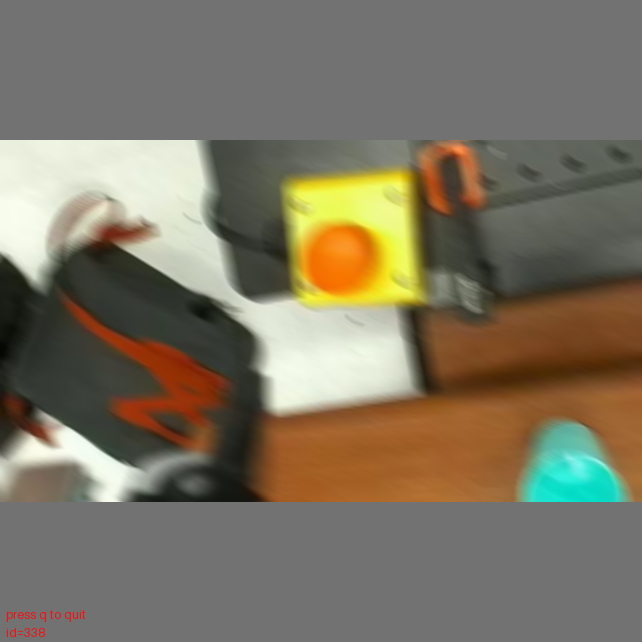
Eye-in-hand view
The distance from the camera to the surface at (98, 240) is 128.0cm.
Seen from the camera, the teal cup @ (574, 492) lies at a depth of 40.7cm.
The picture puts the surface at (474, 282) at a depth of 46.8cm.
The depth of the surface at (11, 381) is 131.3cm.
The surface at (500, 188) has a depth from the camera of 47.4cm.
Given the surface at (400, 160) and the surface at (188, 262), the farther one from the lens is the surface at (188, 262).
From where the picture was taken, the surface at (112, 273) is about 123.0cm away.
